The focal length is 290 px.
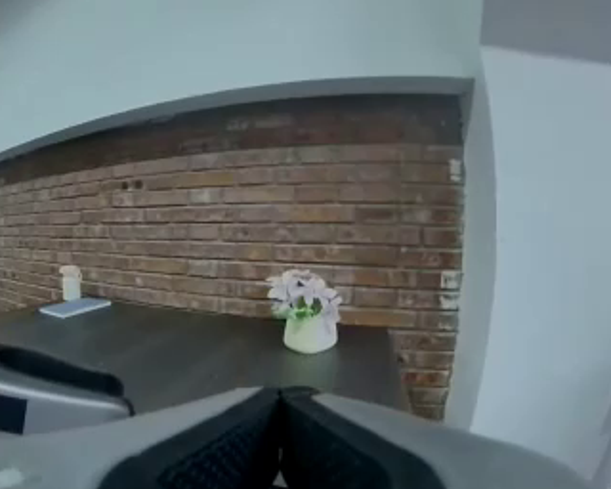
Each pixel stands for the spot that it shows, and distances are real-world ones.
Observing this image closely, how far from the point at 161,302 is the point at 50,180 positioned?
864 millimetres

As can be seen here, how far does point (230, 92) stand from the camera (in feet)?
2.474

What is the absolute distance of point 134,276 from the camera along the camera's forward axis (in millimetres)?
963

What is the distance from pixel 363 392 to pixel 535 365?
0.450 metres

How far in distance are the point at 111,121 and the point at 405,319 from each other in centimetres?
119.2

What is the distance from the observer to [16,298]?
113.0 cm

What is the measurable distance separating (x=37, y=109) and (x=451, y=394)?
1.925m

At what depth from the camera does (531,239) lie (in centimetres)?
56.0

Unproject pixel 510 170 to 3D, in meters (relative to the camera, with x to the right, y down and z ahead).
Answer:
(0.458, -0.161, 0.567)

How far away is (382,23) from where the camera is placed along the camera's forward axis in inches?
26.06

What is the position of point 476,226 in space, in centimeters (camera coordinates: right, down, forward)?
(43.9, -4.6, 69.0)

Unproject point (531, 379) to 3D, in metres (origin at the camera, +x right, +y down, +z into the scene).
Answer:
(0.540, 0.315, 0.560)

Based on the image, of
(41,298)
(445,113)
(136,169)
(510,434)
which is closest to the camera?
(510,434)

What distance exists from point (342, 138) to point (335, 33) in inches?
11.68

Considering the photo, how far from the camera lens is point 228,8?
735mm

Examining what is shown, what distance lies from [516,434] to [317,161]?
3.003 feet

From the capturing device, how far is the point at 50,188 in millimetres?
1053

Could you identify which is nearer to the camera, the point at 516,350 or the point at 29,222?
the point at 516,350

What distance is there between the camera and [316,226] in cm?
84.4

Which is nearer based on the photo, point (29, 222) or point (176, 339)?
point (176, 339)

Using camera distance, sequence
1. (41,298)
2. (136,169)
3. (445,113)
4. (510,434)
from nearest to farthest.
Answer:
(510,434), (445,113), (136,169), (41,298)

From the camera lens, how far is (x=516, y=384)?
0.567 metres

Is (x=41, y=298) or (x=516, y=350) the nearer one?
(x=516, y=350)
